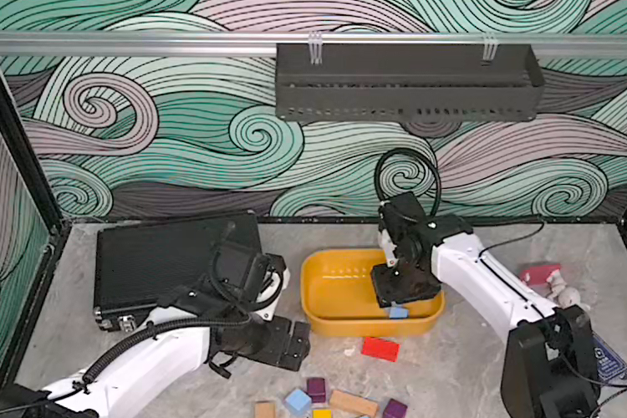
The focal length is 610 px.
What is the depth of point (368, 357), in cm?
103.8
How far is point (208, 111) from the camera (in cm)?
109.6
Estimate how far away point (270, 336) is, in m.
0.82
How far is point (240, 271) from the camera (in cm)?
71.4
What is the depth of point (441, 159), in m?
1.18
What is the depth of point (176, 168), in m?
1.19
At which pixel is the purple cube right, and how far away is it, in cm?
(395, 411), 94.7 cm
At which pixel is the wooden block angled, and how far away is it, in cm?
(338, 399), 97.6 cm
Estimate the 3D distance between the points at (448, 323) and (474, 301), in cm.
33.8
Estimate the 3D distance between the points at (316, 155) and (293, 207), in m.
0.14
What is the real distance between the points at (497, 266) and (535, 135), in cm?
49.5
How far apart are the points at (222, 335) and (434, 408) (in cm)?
45.7
